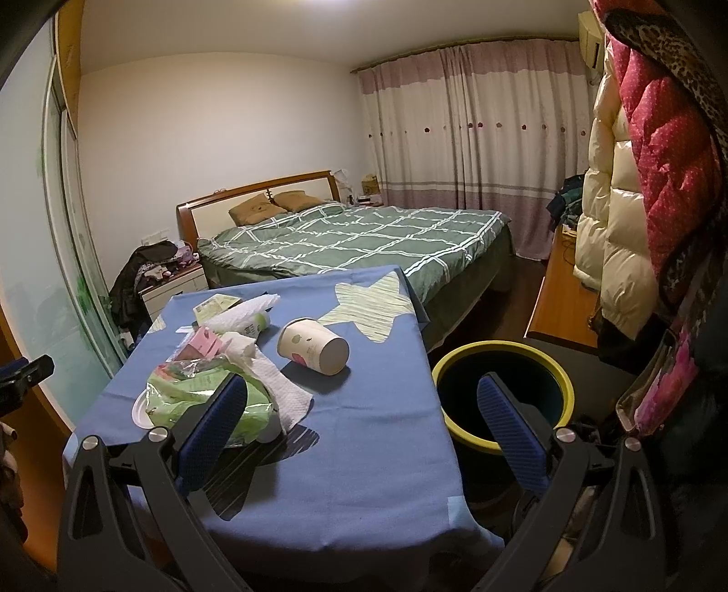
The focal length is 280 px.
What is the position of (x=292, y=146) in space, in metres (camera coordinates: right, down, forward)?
(-0.779, -1.709, 2.770)

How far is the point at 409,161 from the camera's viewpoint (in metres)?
3.155

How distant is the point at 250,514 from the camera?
7.48 inches

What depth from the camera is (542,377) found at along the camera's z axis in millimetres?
391

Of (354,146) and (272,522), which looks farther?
(354,146)

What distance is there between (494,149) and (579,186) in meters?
1.105

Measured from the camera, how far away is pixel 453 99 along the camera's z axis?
2.438m

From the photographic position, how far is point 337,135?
316.6cm

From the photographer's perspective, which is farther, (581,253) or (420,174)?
(420,174)

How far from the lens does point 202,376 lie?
268mm

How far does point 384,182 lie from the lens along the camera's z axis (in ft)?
11.439

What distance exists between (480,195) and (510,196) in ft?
1.168

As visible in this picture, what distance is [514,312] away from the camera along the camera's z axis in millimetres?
1836

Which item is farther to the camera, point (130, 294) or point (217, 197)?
point (217, 197)

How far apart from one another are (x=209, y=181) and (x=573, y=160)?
362.3cm

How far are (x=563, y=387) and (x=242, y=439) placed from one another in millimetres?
439

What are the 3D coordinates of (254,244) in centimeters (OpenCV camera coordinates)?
(-83.0, -41.9, 204.3)
